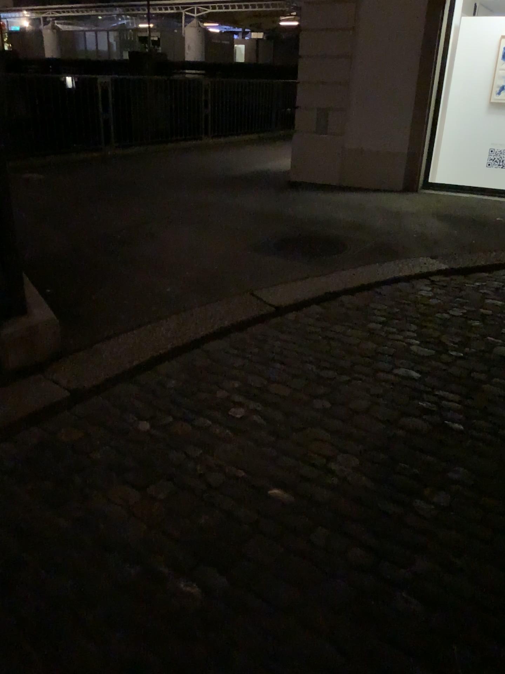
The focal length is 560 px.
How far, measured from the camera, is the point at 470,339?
308 cm

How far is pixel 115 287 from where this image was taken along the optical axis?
363 centimetres

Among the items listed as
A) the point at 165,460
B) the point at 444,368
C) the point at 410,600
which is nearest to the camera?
the point at 410,600

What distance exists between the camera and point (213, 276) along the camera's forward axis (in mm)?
3914

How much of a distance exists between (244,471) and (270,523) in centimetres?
30

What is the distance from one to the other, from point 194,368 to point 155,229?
231 cm

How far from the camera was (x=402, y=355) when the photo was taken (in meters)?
2.92

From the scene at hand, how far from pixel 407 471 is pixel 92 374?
152 cm

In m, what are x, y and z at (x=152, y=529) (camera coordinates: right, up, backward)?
(-0.32, -0.64, -1.80)

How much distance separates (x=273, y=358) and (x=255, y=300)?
753 millimetres

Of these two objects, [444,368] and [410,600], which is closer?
[410,600]

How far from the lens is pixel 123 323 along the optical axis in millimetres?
3184

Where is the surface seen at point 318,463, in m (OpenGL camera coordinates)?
(0.25, -0.51, -2.11)

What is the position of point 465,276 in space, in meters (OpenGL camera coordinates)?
(1.55, 0.39, -4.05)

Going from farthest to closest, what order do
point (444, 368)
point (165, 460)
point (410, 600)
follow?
point (444, 368)
point (165, 460)
point (410, 600)

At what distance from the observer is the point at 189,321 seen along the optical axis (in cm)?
329

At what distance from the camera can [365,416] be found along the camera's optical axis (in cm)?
240

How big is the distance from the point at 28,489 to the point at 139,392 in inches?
29.2

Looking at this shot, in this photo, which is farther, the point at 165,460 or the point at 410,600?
the point at 165,460

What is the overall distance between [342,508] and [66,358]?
162 centimetres

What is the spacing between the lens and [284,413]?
244 centimetres

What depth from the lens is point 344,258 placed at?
14.3 ft
